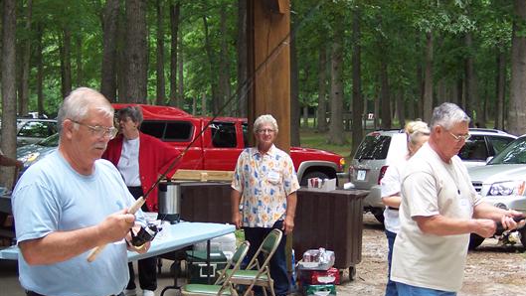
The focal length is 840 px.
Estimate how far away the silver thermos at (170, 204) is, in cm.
780.9
